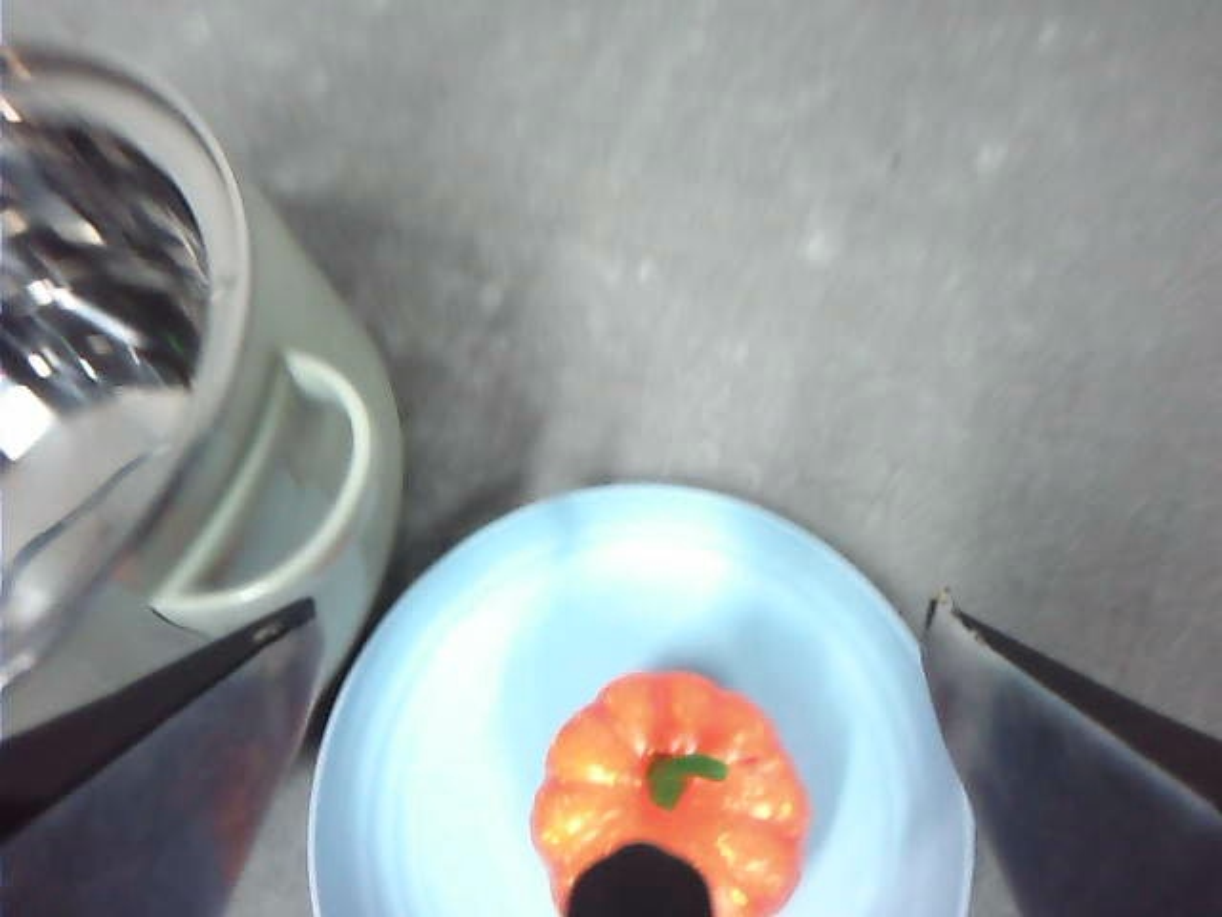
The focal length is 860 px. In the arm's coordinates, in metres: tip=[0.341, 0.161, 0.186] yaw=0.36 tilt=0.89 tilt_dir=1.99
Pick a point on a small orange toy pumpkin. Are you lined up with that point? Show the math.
Small orange toy pumpkin: pixel (673, 763)
Spot straight below the gripper: (653, 758)
Offset right in the image: about 0.006 m
Offset up in the image: about -0.002 m
Image right, in the arm's axes = (cos(yaw), sin(yaw)) = (cos(0.36), sin(0.36)) = (0.936, 0.352)
Image up, in the arm's axes = (-sin(yaw), cos(yaw)) = (-0.352, 0.936)
Move = offset right * image right + offset up * image up = 0.006 * (0.936, 0.352) + (-0.002) * (-0.352, 0.936) = (0.006, 0.000) m
Goal = tip + move = (0.341, 0.161) + (0.006, 0.000) = (0.347, 0.161) m
Length of the move = sqrt(0.006^2 + 0.000^2) = 0.006 m
Lined up (within 0.02 m)? 0.006 < 0.02, so yes
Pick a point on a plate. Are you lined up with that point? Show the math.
Plate: pixel (587, 587)
Spot straight below the gripper: (653, 758)
Offset right in the image: about -0.025 m
Offset up in the image: about 0.068 m
Image right, in the arm's axes = (cos(yaw), sin(yaw)) = (cos(0.36), sin(0.36)) = (0.936, 0.352)
Image up, in the arm's axes = (-sin(yaw), cos(yaw)) = (-0.352, 0.936)
Move = offset right * image right + offset up * image up = -0.025 * (0.936, 0.352) + 0.068 * (-0.352, 0.936) = (-0.047, 0.055) m
Goal = tip + move = (0.341, 0.161) + (-0.047, 0.055) = (0.294, 0.216) m
Length of the move = sqrt((-0.047)^2 + 0.055^2) = 0.072 m
Lined up (within 0.02 m)? 0.072 >= 0.02, so no
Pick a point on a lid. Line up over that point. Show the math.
Lid: pixel (121, 209)
Spot straight below the gripper: (653, 758)
Offset right in the image: about -0.172 m
Offset up in the image: about 0.167 m
Image right, in the arm's axes = (cos(yaw), sin(yaw)) = (cos(0.36), sin(0.36)) = (0.936, 0.352)
Image up, in the arm's axes = (-sin(yaw), cos(yaw)) = (-0.352, 0.936)
Move = offset right * image right + offset up * image up = -0.172 * (0.936, 0.352) + 0.167 * (-0.352, 0.936) = (-0.220, 0.096) m
Goal = tip + move = (0.341, 0.161) + (-0.220, 0.096) = (0.121, 0.257) m
Length of the move = sqrt((-0.220)^2 + 0.096^2) = 0.240 m
Lined up before the move (within 0.02 m)? 0.240 >= 0.02, so no
